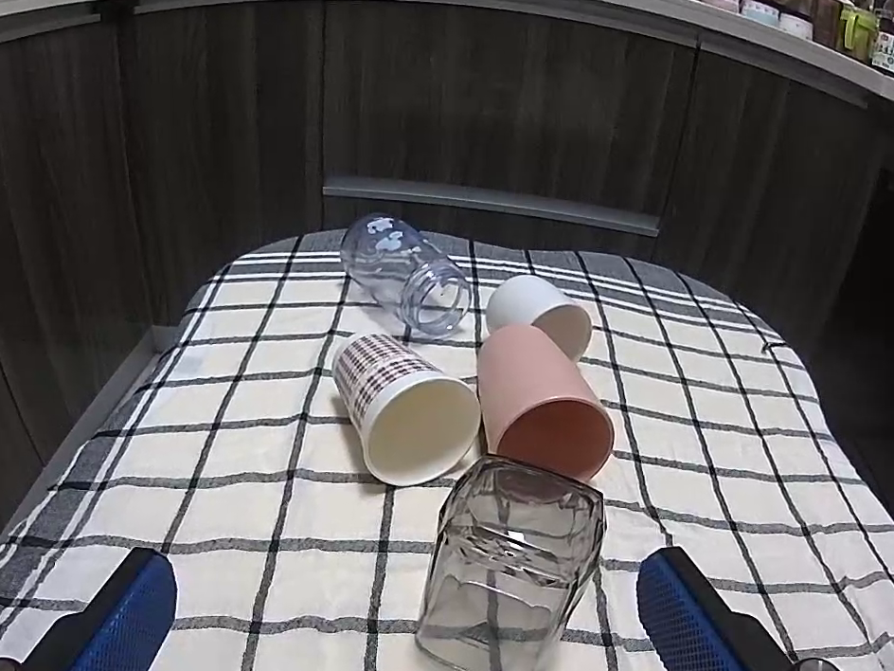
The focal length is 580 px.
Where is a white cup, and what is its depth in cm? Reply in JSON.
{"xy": [526, 300], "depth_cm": 41.7}
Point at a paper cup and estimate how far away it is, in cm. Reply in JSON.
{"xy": [415, 416], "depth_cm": 32.8}
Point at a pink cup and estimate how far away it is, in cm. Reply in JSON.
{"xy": [563, 408], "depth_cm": 33.2}
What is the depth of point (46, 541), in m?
0.28
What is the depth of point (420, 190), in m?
0.94
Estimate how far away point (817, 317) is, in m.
0.94
